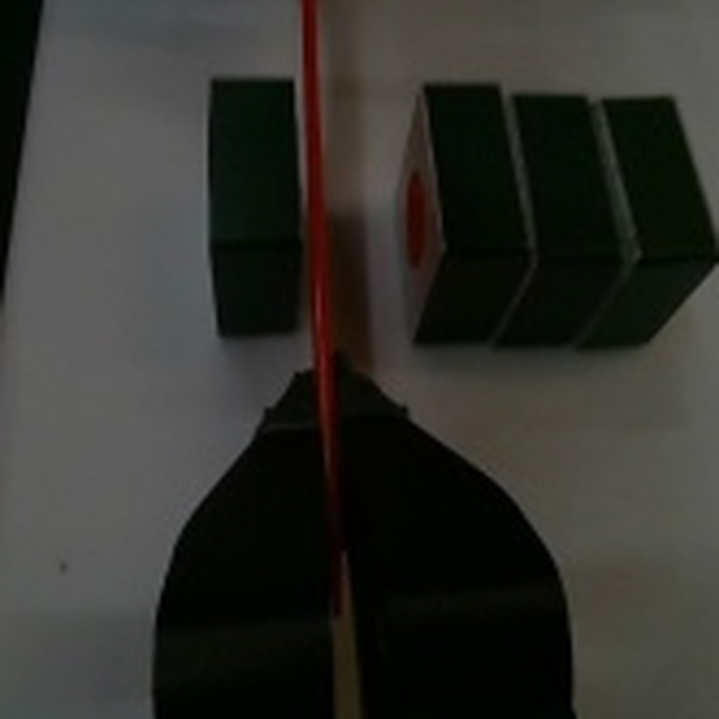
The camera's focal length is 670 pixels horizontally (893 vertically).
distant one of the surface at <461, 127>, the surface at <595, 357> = the surface at <595, 357>
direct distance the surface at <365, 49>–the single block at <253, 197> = 9cm
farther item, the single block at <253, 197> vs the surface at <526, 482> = the surface at <526, 482>
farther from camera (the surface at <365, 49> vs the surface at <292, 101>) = the surface at <365, 49>
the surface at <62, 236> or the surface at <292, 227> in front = the surface at <292, 227>
